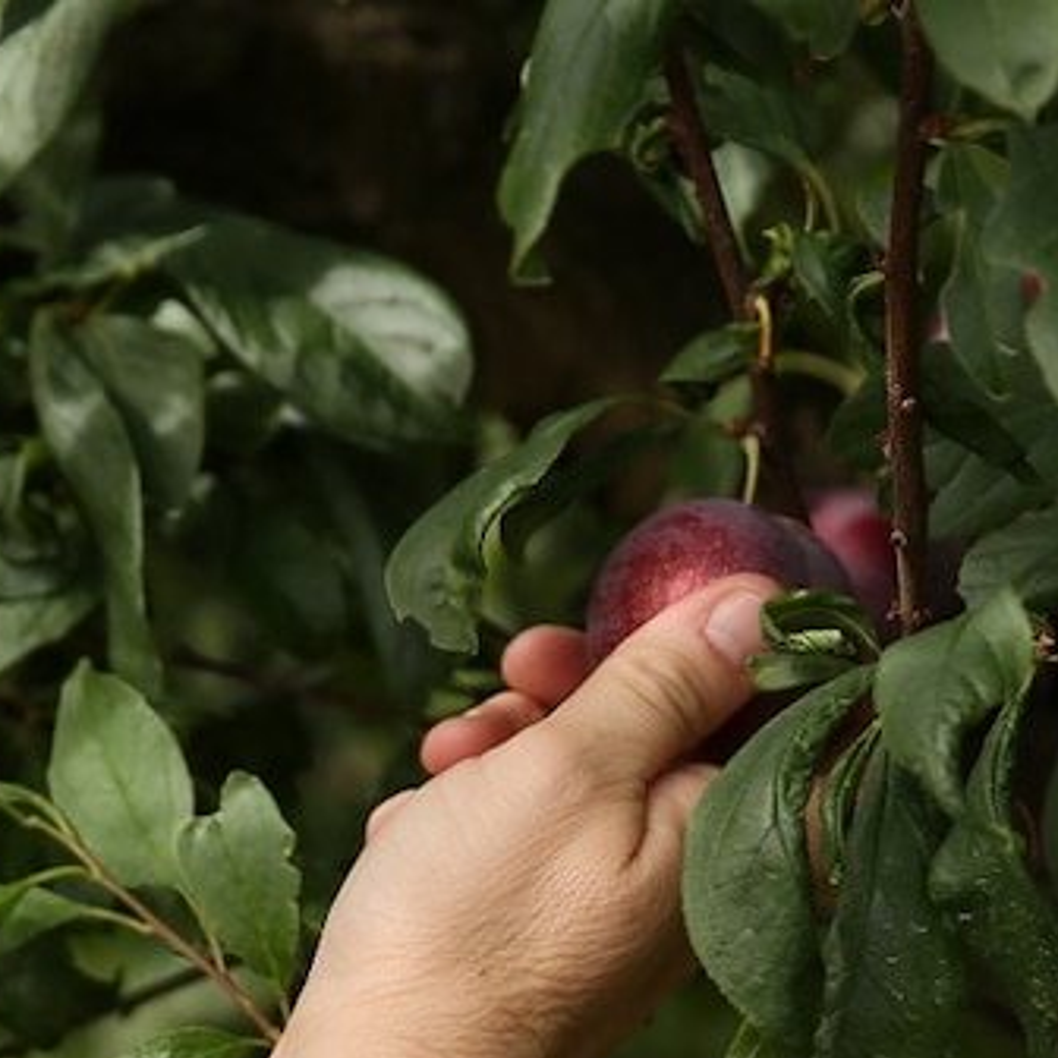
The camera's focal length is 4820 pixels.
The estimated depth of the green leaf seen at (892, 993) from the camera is 841 mm.
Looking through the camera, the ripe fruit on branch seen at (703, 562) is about 936 mm away.
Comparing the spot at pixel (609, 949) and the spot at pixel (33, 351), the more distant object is the spot at pixel (33, 351).
